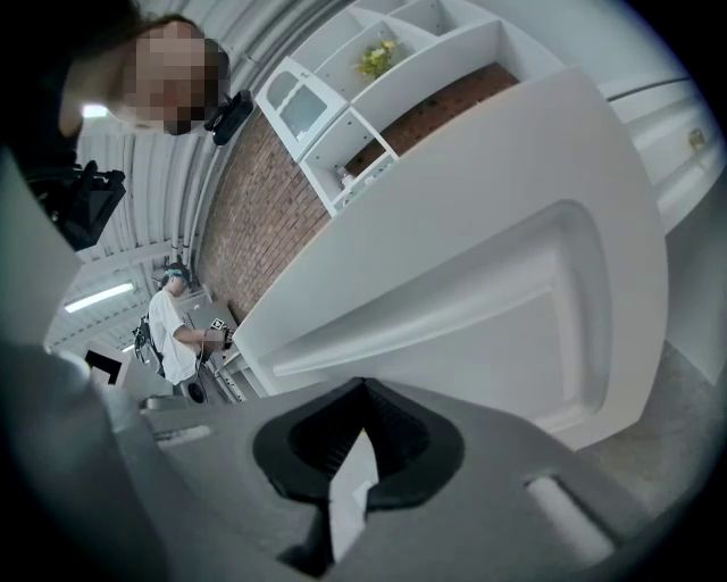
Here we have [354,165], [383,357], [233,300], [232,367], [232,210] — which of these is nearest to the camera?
[383,357]

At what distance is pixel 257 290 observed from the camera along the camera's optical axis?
1501 mm

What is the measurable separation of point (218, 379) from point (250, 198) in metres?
1.846

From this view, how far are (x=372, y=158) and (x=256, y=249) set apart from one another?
1.192m

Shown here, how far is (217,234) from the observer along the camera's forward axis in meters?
1.622

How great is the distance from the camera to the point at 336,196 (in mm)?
621

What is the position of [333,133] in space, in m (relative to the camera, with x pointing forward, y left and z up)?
(0.495, 0.112, 0.583)

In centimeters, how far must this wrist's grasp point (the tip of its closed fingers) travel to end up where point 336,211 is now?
57.2

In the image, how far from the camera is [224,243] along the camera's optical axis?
1586 millimetres

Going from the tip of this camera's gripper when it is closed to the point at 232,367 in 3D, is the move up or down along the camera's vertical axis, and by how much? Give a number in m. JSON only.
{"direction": "down", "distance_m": 0.469}

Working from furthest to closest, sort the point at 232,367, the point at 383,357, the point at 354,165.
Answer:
the point at 232,367 → the point at 354,165 → the point at 383,357

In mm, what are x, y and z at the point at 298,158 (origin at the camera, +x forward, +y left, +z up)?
(549, 256, 521)

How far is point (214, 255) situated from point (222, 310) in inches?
29.31

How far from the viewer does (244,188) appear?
3.920 ft

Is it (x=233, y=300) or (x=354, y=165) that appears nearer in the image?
(x=354, y=165)

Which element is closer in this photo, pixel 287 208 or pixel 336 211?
pixel 336 211

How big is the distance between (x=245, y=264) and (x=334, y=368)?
1.795m

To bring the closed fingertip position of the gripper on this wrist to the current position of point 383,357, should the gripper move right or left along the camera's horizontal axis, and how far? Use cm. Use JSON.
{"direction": "right", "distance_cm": 1.8}

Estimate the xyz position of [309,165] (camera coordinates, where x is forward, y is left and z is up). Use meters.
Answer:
(0.571, 0.213, 0.498)

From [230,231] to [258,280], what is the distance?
66.5 centimetres

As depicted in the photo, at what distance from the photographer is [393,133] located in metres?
0.639

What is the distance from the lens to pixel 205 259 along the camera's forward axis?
2027 millimetres

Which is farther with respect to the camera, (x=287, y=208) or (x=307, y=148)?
(x=287, y=208)

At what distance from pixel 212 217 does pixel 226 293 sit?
980 millimetres

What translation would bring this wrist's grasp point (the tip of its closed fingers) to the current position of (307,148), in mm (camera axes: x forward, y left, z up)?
(416, 207, 597)

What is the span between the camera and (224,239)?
156.2 centimetres

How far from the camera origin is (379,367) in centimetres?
9.8
